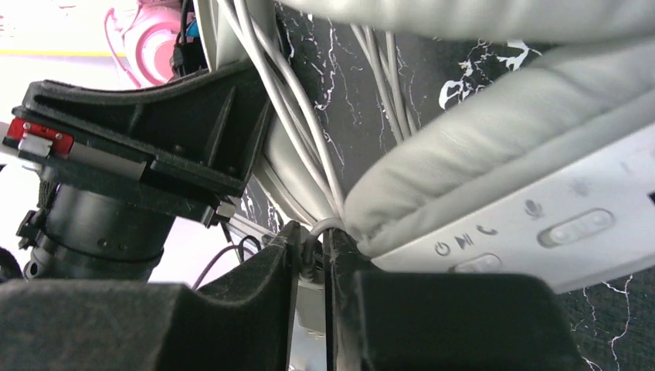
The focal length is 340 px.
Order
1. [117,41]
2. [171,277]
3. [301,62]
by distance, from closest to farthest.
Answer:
[301,62]
[117,41]
[171,277]

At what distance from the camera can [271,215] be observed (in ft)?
1.777

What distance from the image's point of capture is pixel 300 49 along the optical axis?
321 mm

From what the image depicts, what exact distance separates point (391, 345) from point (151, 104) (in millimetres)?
166

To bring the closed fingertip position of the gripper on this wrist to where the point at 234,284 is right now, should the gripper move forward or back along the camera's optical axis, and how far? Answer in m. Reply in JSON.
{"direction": "back", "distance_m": 0.071}

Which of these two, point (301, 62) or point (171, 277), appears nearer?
point (301, 62)

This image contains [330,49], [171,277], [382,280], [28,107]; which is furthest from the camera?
[171,277]

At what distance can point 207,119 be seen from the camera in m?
0.175

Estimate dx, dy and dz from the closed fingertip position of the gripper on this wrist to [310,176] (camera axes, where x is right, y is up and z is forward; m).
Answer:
(-0.002, 0.024, 0.036)

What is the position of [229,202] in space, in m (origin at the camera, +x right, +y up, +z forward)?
(-0.051, -0.007, 0.173)

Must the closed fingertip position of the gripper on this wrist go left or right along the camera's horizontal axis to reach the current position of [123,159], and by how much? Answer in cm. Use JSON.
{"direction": "left", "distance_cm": 8.5}

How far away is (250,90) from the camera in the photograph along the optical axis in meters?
0.185

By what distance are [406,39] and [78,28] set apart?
1.721 ft

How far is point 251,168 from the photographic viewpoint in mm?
185

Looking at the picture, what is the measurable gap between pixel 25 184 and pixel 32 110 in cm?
55.7

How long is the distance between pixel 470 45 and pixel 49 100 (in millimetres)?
213

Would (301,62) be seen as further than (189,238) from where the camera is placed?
No

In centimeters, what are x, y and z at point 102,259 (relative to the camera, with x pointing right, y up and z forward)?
(-10.9, -3.4, 16.0)

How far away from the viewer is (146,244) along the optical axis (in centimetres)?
17.2

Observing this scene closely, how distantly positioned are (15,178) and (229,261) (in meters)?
0.421

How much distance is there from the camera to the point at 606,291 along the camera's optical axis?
0.633 feet

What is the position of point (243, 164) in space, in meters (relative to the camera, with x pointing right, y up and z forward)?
(-0.047, 0.014, 0.186)

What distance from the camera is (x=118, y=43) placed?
1.390 ft

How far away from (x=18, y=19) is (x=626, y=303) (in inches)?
28.40

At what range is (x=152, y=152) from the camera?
15.5cm

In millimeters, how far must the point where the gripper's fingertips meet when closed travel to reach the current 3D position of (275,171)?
59

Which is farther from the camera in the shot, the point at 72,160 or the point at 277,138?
the point at 277,138
